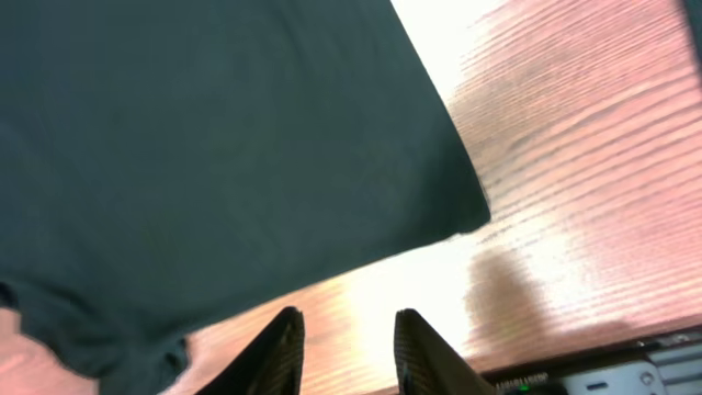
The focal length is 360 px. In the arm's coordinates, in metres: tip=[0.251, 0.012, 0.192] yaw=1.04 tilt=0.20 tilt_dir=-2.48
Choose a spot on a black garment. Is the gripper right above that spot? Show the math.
Black garment: at (235, 159)
Going straight down, the gripper lands at: (396, 151)
Offset right in the picture ~ -0.142 m
Offset up in the picture ~ -0.015 m
Picture right, in the arm's axes = (cos(yaw), sin(yaw)) = (cos(1.04), sin(1.04)) = (0.506, 0.862)
Picture up, in the arm's axes = (-sin(yaw), cos(yaw)) = (-0.862, 0.506)
Move = offset right * picture right + offset up * picture up = -0.142 * (0.506, 0.862) + (-0.015) * (-0.862, 0.506) = (-0.059, -0.130) m
Goal = tip + move = (0.251, 0.012) + (-0.059, -0.130) = (0.192, -0.118) m
Length of the move = sqrt((-0.059)**2 + (-0.130)**2) = 0.143 m
Lined up (within 0.02 m)? 0.143 >= 0.02, so no
